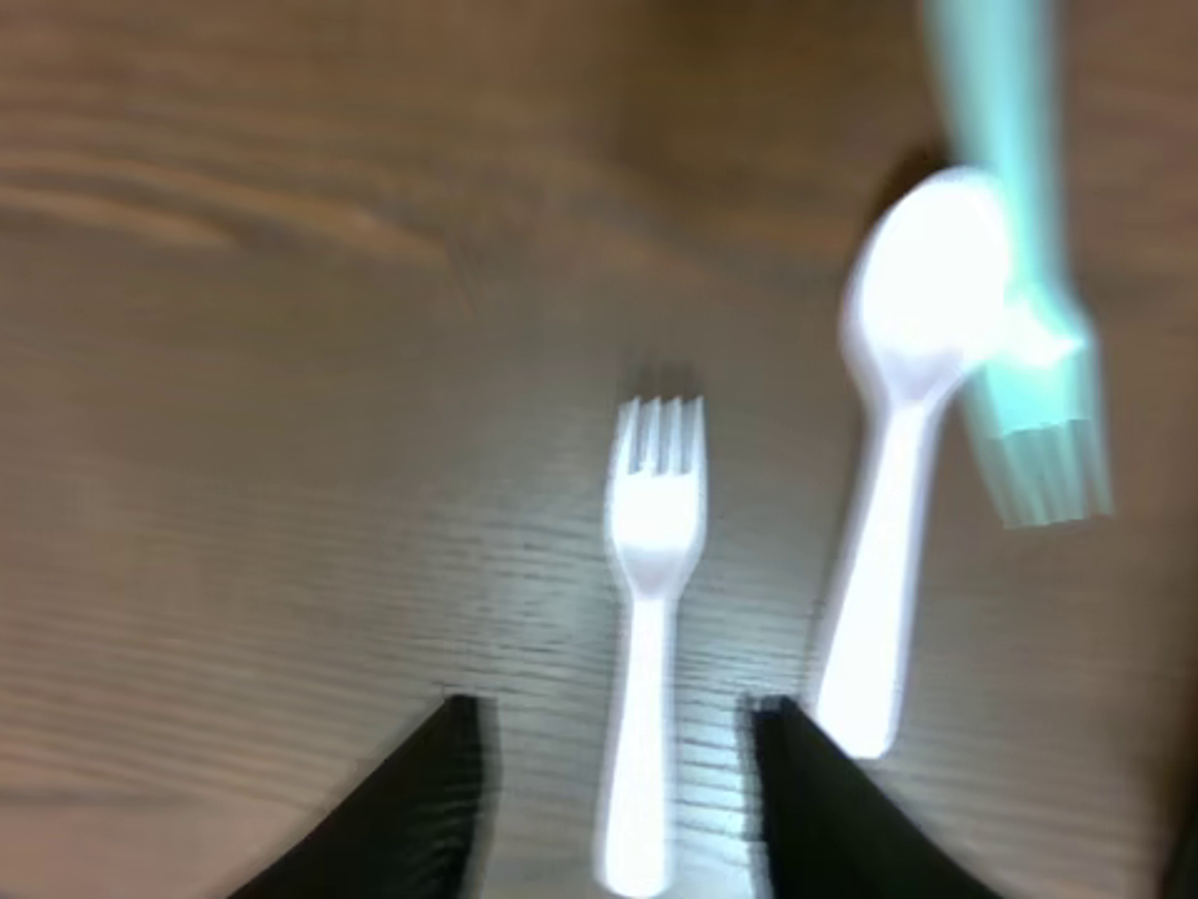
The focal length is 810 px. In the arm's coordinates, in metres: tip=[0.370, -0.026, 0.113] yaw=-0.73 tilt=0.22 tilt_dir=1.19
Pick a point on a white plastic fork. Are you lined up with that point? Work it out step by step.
White plastic fork: pixel (657, 460)
Spot straight below the gripper: (642, 456)
Offset right in the image ≈ 0.005 m
Offset up in the image ≈ -0.001 m
Image right, in the arm's axes = (cos(yaw), sin(yaw)) = (cos(-0.73), sin(-0.73)) = (0.745, -0.667)
Image up, in the arm's axes = (-sin(yaw), cos(yaw)) = (0.667, 0.745)
Move = offset right × image right + offset up × image up = 0.005 × (0.745, -0.667) + (-0.001) × (0.667, 0.745) = (0.003, -0.004) m
New position = tip + move = (0.370, -0.026) + (0.003, -0.004) = (0.373, -0.030) m
Length of the move = √(0.003² + (-0.004)²) = 0.005 m
Lined up (within 0.02 m)? 0.005 < 0.02, so yes
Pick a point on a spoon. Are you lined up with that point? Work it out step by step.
Spoon: pixel (934, 265)
Spot straight below the gripper: (642, 456)
Offset right in the image ≈ 0.070 m
Offset up in the image ≈ 0.052 m
Image right, in the arm's axes = (cos(yaw), sin(yaw)) = (cos(-0.73), sin(-0.73)) = (0.745, -0.667)
Image up, in the arm's axes = (-sin(yaw), cos(yaw)) = (0.667, 0.745)
Move = offset right × image right + offset up × image up = 0.070 × (0.745, -0.667) + 0.052 × (0.667, 0.745) = (0.087, -0.008) m
New position = tip + move = (0.370, -0.026) + (0.087, -0.008) = (0.457, -0.034) m
Length of the move = √(0.087² + (-0.008)²) = 0.087 m
Lined up (within 0.02 m)? 0.087 ≥ 0.02, so no
